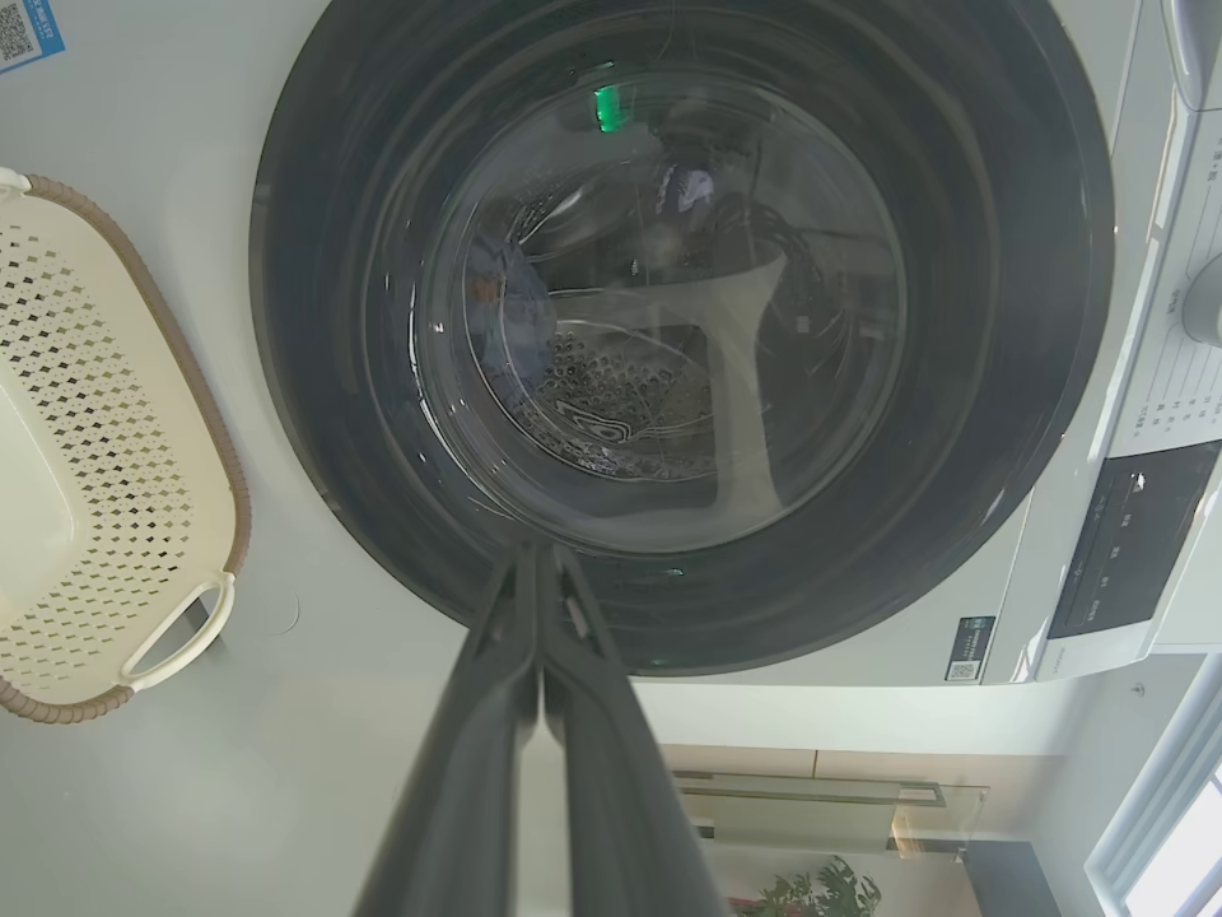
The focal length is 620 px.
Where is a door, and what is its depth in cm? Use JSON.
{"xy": [344, 422], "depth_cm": 38.1}
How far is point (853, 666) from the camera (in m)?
0.435
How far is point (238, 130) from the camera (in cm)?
33.2
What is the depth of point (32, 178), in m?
0.304
